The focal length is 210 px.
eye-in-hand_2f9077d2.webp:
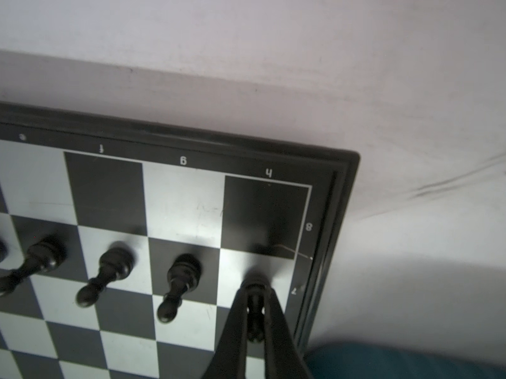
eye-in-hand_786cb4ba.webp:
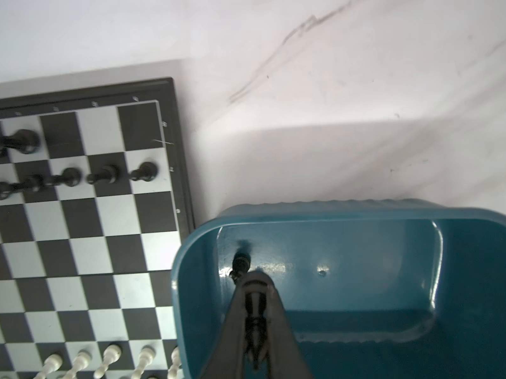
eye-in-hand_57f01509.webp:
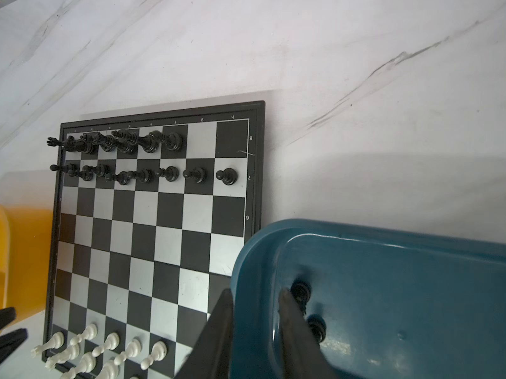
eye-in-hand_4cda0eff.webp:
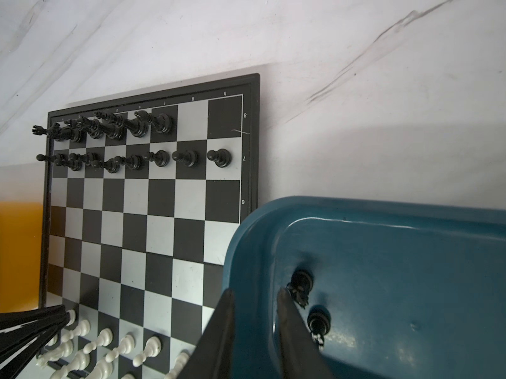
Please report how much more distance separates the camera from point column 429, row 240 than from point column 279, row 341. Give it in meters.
about 0.067 m
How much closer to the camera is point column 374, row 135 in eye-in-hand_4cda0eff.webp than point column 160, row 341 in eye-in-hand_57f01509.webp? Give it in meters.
0.068 m
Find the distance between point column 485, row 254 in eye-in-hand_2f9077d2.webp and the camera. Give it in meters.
about 0.114 m
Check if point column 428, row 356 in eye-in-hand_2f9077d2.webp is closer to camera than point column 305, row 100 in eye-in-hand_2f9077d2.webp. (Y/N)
N
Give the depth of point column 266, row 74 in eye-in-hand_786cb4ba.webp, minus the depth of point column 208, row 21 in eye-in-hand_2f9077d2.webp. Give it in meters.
0.092 m
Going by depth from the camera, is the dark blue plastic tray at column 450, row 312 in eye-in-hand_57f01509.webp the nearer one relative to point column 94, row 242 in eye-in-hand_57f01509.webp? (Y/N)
Y
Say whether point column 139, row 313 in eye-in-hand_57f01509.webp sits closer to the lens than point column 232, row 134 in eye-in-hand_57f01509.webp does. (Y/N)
N
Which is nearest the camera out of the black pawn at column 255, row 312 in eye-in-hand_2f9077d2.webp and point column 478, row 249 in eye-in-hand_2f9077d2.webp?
the black pawn at column 255, row 312 in eye-in-hand_2f9077d2.webp
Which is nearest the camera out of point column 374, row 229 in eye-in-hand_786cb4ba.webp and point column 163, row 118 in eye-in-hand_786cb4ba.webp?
point column 163, row 118 in eye-in-hand_786cb4ba.webp
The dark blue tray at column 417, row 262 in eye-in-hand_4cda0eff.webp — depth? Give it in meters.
about 0.153 m
